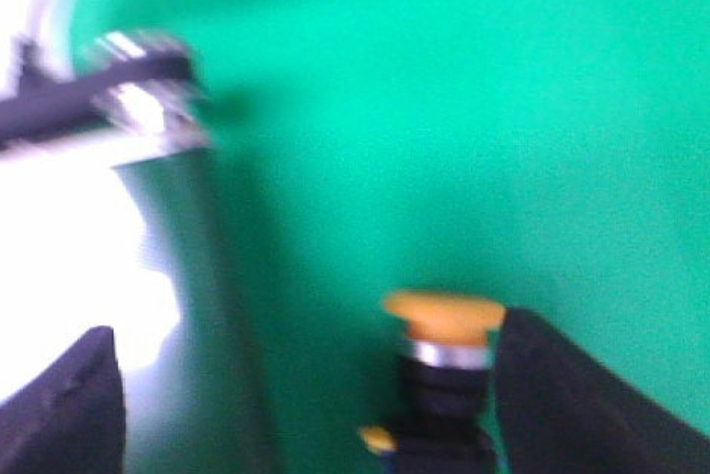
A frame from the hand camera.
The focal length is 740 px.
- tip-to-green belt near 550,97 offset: 77 mm right / 7 mm up / 141 mm forward
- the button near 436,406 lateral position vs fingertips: 34 mm right
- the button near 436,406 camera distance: 211 mm
